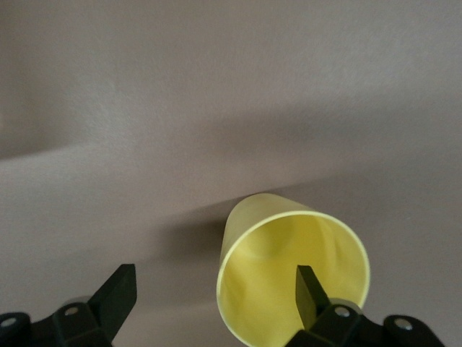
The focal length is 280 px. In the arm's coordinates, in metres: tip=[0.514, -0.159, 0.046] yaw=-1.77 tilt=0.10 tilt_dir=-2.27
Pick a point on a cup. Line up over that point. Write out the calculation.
Cup: at (289, 268)
Where the gripper would land: (215, 282)
Gap right in the picture ≈ 0.054 m
Gap up in the picture ≈ -0.011 m (as if seen from straight overhead; perspective puts the point's pixel above the landing spot)
Picture right, in the arm's axes = (cos(yaw), sin(yaw)) = (cos(-1.77), sin(-1.77)) = (-0.198, -0.980)
Picture up, in the arm's axes = (-sin(yaw), cos(yaw)) = (0.980, -0.198)
Move = gap right × picture right + gap up × picture up = 0.054 × (-0.198, -0.980) + (-0.011) × (0.980, -0.198) = (-0.021, -0.051) m
Goal = tip + move = (0.514, -0.159) + (-0.021, -0.051) = (0.493, -0.210) m
Distance to move = √((-0.021)² + (-0.051)²) = 0.055 m
Lined up already (within 0.02 m)? 0.055 ≥ 0.02, so no
